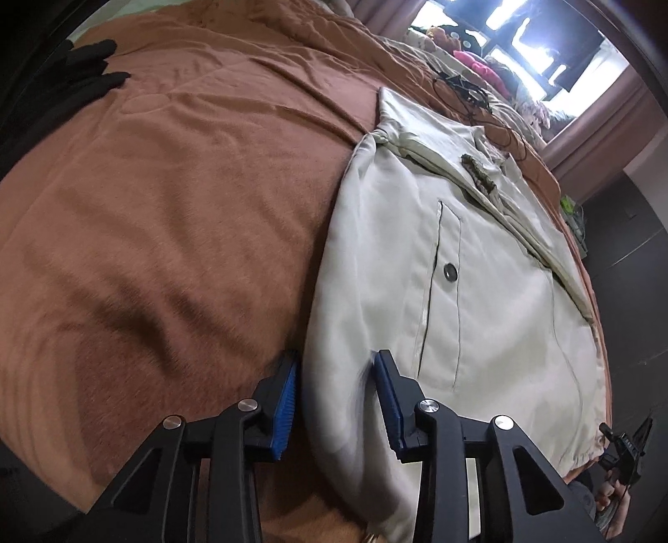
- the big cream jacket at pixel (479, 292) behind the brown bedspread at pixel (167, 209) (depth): 0.079 m
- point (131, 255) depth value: 0.100 m
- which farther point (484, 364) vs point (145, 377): Point (484, 364)
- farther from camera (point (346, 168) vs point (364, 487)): Point (346, 168)
